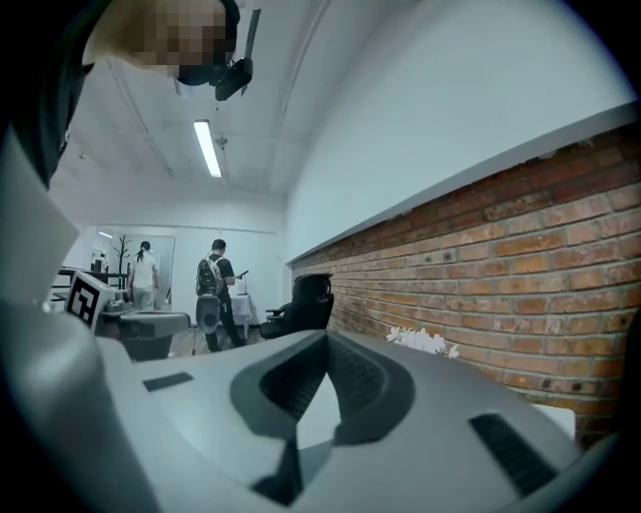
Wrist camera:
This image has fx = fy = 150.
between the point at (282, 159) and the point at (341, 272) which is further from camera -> the point at (282, 159)
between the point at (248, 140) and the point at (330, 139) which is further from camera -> the point at (248, 140)
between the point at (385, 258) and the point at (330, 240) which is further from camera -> the point at (330, 240)
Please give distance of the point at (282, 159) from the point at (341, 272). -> 2.48m
